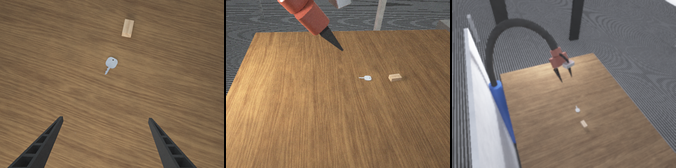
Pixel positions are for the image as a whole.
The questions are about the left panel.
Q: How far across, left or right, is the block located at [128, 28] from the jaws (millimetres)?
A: 53 mm to the right.
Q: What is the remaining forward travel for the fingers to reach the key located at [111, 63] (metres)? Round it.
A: 0.22 m.
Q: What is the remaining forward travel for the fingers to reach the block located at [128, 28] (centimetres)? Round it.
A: 27 cm.
